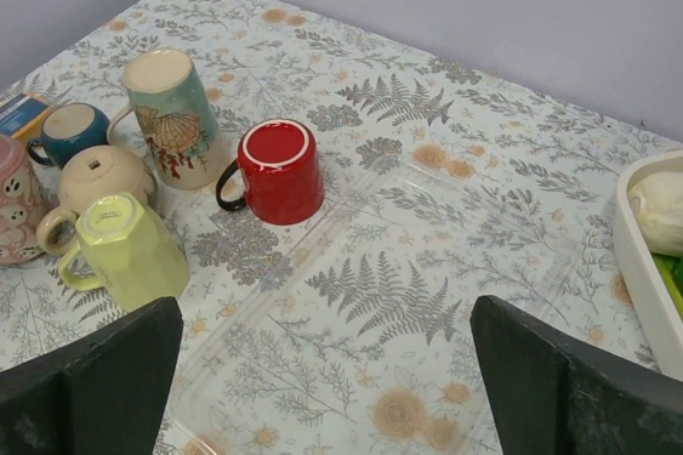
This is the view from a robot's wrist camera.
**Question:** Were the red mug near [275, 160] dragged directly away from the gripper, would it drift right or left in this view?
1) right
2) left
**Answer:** 2)

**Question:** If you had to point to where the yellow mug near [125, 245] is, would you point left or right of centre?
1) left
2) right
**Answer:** 1)

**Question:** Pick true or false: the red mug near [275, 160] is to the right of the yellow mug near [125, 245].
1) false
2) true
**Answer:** 2)

